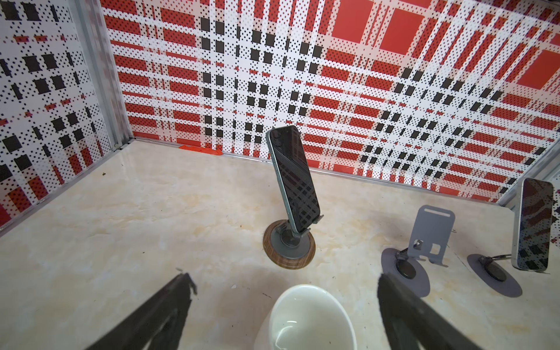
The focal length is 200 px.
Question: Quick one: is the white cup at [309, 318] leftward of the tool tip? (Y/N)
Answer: N

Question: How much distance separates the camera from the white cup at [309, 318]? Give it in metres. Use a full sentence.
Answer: The white cup at [309, 318] appears at a camera distance of 0.219 m.

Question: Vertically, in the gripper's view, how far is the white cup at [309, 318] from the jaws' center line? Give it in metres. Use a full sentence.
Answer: Measured in the wrist cam image, the white cup at [309, 318]'s vertical distance from the end effector's aim line is 0.146 m down.

